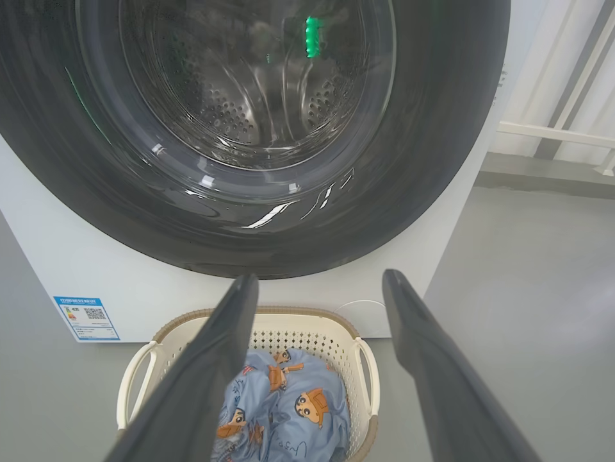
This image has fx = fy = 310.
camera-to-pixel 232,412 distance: 402mm
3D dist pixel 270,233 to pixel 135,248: 168mm
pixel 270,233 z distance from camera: 400mm
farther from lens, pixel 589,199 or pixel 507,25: Pixel 589,199
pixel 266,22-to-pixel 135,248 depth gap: 70mm
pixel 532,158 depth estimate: 1512mm
